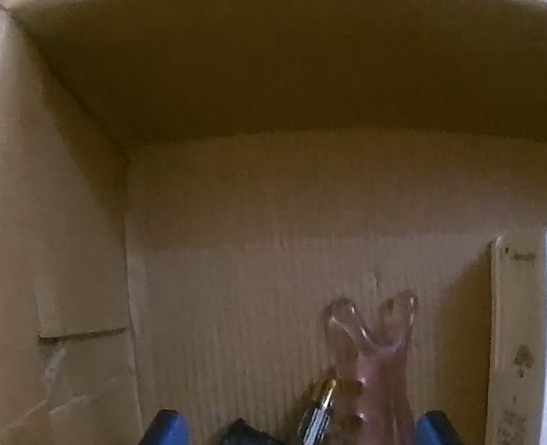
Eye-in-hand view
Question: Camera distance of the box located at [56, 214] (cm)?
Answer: Approximately 11.5 cm.

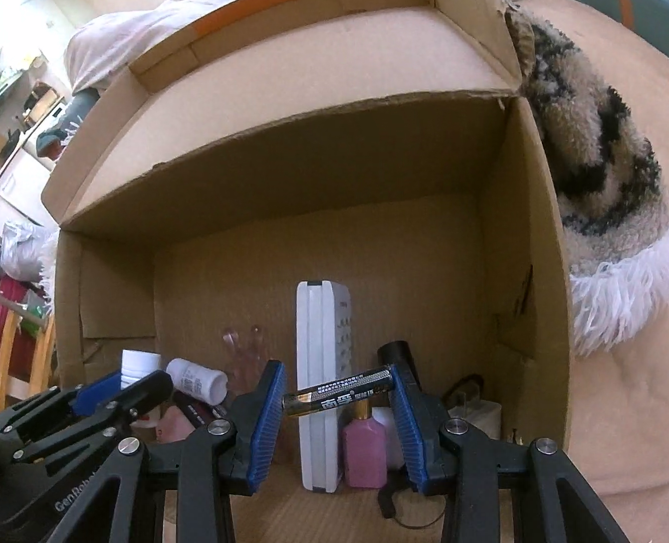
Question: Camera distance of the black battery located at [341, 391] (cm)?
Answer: Approximately 10.6 cm.

